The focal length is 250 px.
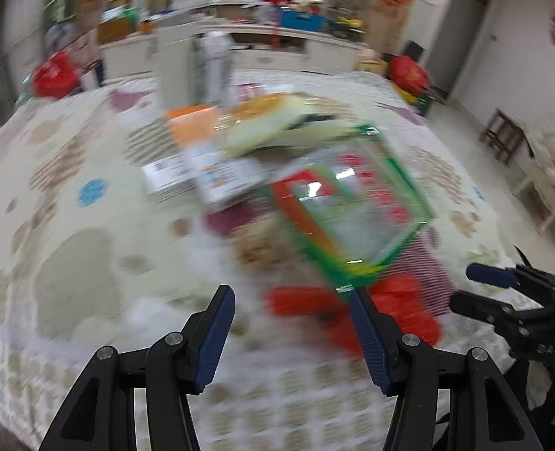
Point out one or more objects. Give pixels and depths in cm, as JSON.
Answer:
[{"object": "quilt", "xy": [93, 259], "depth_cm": 17.6}, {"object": "red wrapper", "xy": [407, 306], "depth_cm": 14.6}, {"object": "green packet", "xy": [355, 211], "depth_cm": 16.3}]

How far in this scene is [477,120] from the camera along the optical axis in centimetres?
212.2

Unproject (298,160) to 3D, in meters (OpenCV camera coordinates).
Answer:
(0.015, -0.046, 0.171)

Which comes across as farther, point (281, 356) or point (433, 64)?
point (433, 64)

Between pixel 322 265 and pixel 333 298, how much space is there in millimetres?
39

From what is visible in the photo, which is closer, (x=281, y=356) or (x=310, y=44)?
(x=281, y=356)

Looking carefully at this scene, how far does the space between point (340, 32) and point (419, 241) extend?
5.565ft

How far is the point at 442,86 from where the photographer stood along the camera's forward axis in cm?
283.3

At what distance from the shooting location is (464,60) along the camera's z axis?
7.528 ft

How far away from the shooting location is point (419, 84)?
1.435 m

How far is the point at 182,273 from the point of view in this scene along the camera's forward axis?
18.4cm

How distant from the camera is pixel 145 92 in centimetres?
37.6

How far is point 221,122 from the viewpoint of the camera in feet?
0.820

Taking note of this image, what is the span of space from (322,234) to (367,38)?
7.306 feet

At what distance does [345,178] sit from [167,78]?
12.15 inches

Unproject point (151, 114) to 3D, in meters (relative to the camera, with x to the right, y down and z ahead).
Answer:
(-0.199, -0.174, 0.327)

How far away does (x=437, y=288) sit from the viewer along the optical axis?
199 millimetres

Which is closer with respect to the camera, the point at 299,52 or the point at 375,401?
the point at 375,401
